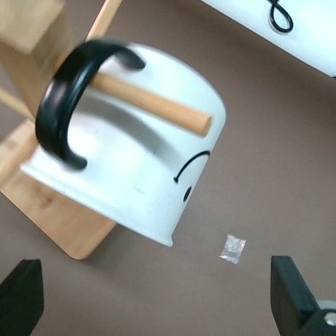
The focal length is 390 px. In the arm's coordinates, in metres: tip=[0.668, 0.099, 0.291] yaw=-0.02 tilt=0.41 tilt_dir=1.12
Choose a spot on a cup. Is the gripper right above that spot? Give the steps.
Cup: pixel (135, 161)
Spot straight below the gripper: (130, 245)
Gap right in the image ≈ -0.010 m
Gap up in the image ≈ 0.048 m
Image right, in the arm's axes = (cos(yaw), sin(yaw)) = (cos(-0.02), sin(-0.02)) = (1.000, -0.020)
Image up, in the arm's axes = (-sin(yaw), cos(yaw)) = (0.020, 1.000)
Move = gap right * image right + gap up * image up = -0.010 * (1.000, -0.020) + 0.048 * (0.020, 1.000) = (-0.009, 0.048) m
Target = tip + move = (0.668, 0.099) + (-0.009, 0.048) = (0.659, 0.147) m
Distance to move = sqrt((-0.009)^2 + 0.048^2) = 0.049 m
Lined up (within 0.02 m)? 0.049 >= 0.02, so no
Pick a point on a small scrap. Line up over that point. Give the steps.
Small scrap: pixel (233, 248)
Spot straight below the gripper: (130, 245)
Gap right in the image ≈ 0.123 m
Gap up in the image ≈ -0.005 m
Image right, in the arm's axes = (cos(yaw), sin(yaw)) = (cos(-0.02), sin(-0.02)) = (1.000, -0.020)
Image up, in the arm's axes = (-sin(yaw), cos(yaw)) = (0.020, 1.000)
Move = gap right * image right + gap up * image up = 0.123 * (1.000, -0.020) + (-0.005) * (0.020, 1.000) = (0.123, -0.007) m
Target = tip + move = (0.668, 0.099) + (0.123, -0.007) = (0.791, 0.092) m
Distance to move = sqrt(0.123^2 + (-0.007)^2) = 0.123 m
Lined up to begin with (within 0.02 m)? 0.123 >= 0.02, so no
